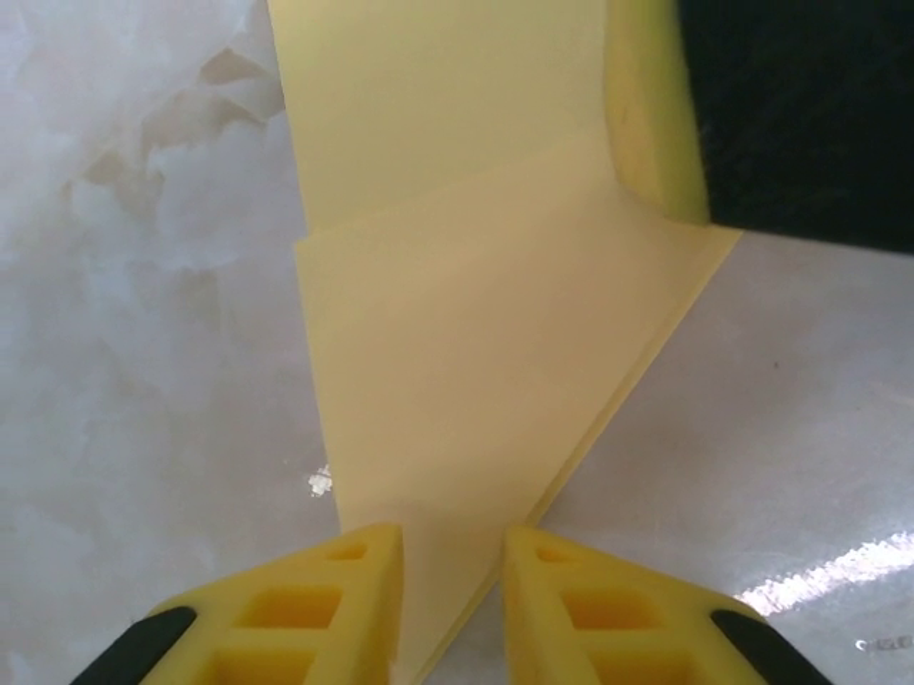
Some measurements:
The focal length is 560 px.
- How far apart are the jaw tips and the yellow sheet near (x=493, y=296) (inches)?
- 1.8 in in a straight line.
